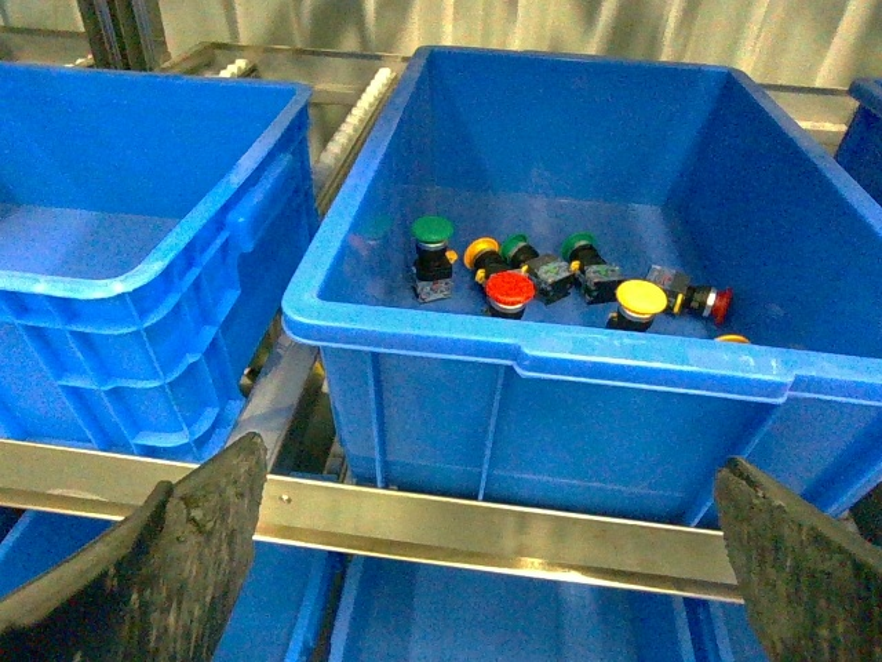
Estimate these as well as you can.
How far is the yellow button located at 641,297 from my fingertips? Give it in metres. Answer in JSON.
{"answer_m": 0.421}
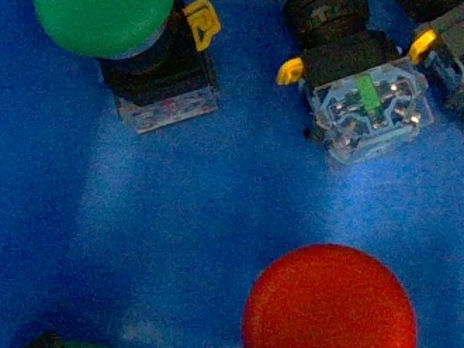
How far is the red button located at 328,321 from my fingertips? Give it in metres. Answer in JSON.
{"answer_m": 0.023}
